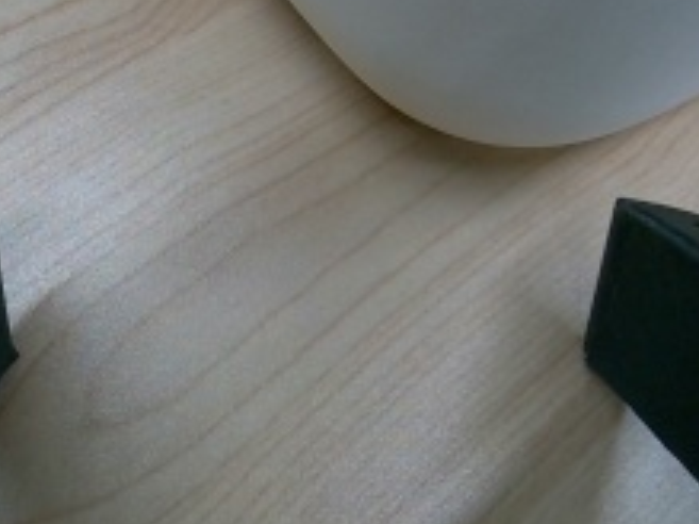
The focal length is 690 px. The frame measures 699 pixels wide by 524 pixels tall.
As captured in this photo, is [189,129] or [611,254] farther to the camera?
[189,129]

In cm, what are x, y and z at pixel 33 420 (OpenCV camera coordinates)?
(-5.6, 2.8, 11.7)

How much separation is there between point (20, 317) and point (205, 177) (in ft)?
0.147

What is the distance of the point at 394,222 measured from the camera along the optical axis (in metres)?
0.142

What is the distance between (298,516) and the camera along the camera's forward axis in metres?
0.122

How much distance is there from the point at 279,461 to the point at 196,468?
0.049 ft

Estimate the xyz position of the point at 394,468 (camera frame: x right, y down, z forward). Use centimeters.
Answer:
(0.8, 3.7, 12.7)

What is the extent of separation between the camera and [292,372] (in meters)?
0.129

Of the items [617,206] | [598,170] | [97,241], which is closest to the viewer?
[617,206]

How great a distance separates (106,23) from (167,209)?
4.4 cm

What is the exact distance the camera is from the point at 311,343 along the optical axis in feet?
0.431

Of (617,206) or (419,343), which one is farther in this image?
(419,343)

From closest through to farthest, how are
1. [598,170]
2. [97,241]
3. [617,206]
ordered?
[617,206] → [97,241] → [598,170]

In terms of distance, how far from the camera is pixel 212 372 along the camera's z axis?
12.6 cm

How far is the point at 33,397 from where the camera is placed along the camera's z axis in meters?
0.118

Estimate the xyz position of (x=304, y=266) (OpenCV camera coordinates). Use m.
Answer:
(-0.009, 0.001, 0.135)

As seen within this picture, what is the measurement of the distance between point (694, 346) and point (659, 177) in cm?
7.4

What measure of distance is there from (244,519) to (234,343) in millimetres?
31

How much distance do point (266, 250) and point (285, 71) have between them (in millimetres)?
40

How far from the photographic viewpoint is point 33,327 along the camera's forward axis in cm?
12.1

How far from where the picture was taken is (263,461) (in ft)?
0.403

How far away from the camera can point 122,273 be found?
0.127 m

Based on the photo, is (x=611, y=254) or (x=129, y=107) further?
(x=129, y=107)
